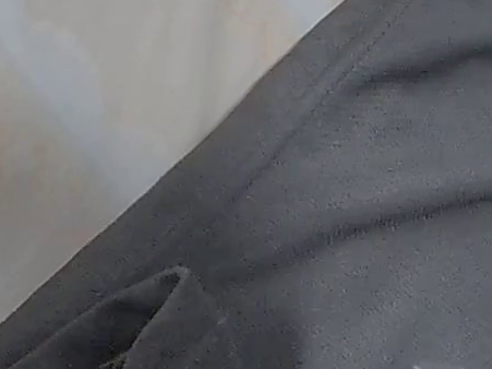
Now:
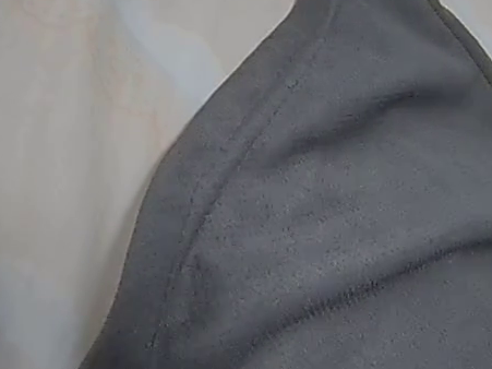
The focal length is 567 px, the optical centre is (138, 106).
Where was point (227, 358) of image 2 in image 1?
[298, 245]
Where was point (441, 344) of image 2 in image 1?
[480, 278]
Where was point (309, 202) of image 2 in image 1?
[386, 124]
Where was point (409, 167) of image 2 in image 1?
[479, 114]
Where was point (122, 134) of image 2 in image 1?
[235, 36]
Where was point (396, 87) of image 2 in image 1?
[479, 40]
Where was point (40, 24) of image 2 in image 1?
out of view
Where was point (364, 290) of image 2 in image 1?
[421, 213]
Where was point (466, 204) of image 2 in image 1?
out of view
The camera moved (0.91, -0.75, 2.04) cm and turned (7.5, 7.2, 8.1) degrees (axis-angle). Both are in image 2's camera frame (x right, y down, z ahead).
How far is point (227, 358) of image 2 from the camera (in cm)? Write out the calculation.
Same point in image 1: (298, 245)
Lens distortion: too large to triangulate
Estimated depth ≈ 11.5 cm
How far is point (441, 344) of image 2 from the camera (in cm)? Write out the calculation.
Same point in image 1: (480, 278)
Lens distortion: too large to triangulate
Estimated depth ≈ 15.0 cm
